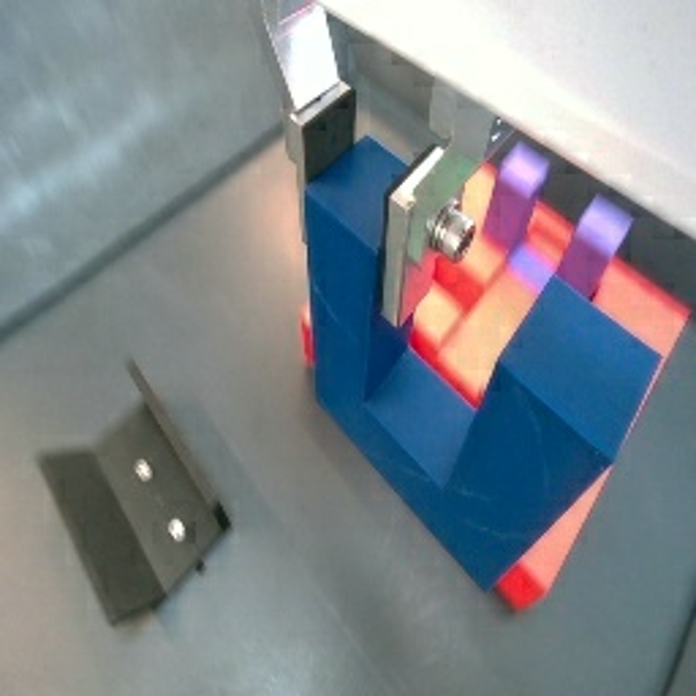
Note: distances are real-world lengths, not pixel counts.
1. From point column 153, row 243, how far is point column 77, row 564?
~25.2 centimeters
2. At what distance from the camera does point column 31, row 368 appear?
~39.2 centimeters
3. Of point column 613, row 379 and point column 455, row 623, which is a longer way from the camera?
point column 455, row 623
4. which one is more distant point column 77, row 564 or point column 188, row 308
point column 188, row 308
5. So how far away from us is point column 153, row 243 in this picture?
~45.9 centimeters
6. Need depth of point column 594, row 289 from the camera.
~33.9 centimeters
